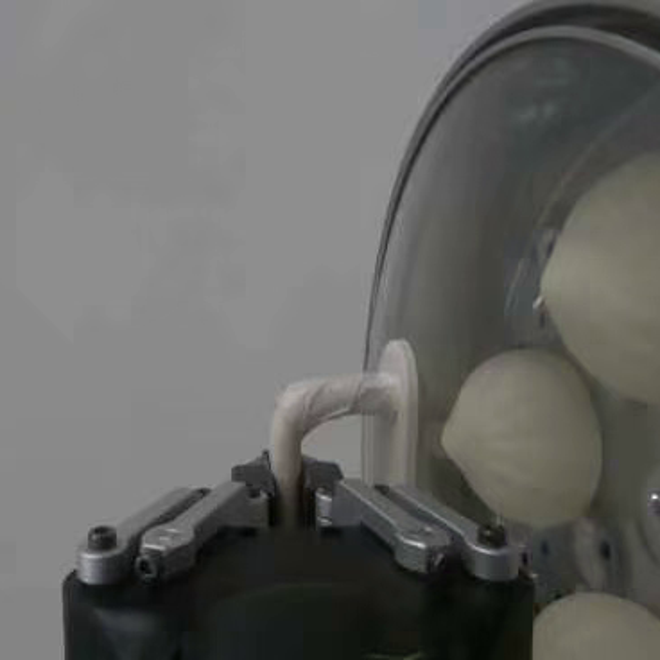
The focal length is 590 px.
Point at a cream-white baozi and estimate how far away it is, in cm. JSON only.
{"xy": [522, 429], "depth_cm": 23.0}
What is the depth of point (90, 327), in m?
0.484
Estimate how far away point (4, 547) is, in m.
0.498
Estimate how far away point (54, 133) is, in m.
0.465
